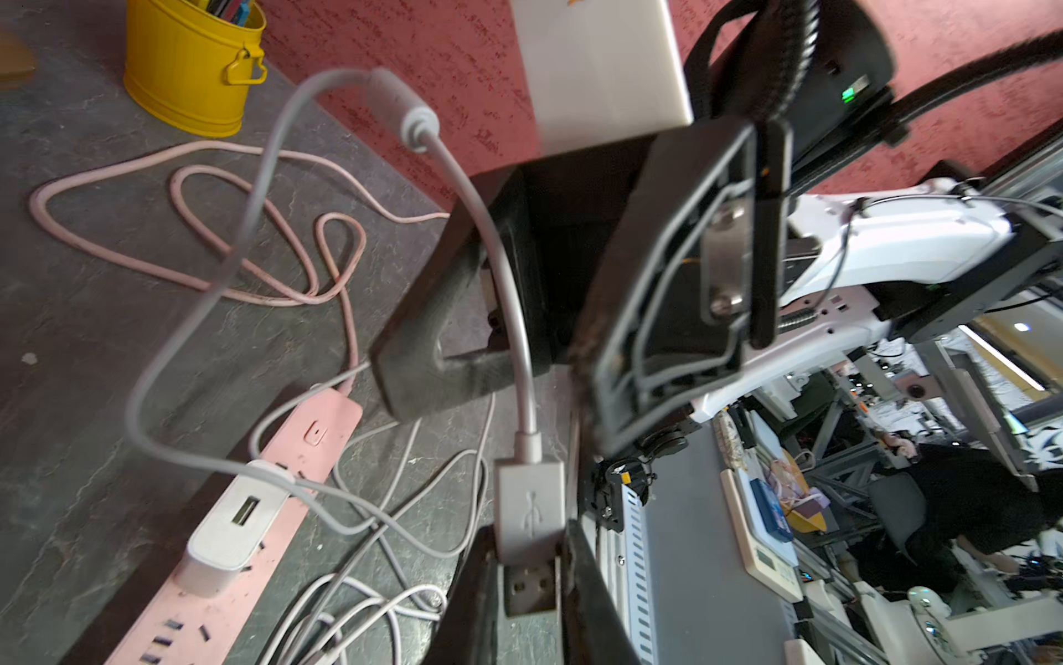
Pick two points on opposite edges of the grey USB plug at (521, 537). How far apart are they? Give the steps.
Physical span ≈ 1.5 cm
Opposite edges: (495, 537), (562, 537)
Span in the image = 562 - 495 = 67 px
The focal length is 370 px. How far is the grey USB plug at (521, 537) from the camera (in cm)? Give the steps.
Depth = focal length · physical span / span in the image = 370 · 1.5 / 67 = 8.3 cm
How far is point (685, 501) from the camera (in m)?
0.600
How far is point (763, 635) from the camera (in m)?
0.537
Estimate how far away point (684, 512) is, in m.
0.578
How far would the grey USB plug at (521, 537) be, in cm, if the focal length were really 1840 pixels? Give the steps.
Depth = focal length · physical span / span in the image = 1840 · 1.5 / 67 = 41.2 cm
